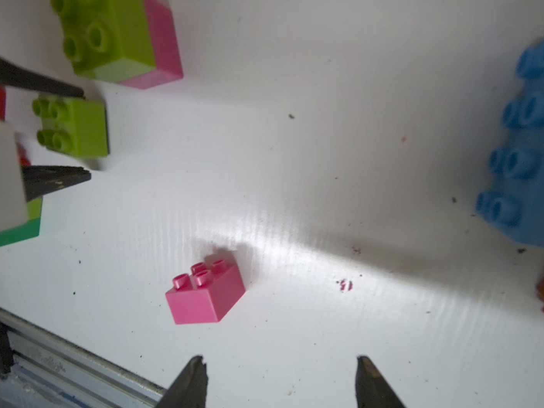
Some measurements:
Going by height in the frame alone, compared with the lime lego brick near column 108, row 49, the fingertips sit lower.
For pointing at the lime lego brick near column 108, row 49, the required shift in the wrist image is up.
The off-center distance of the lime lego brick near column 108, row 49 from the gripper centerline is 3 inches left.
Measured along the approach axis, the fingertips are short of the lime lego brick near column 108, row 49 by 3 inches.
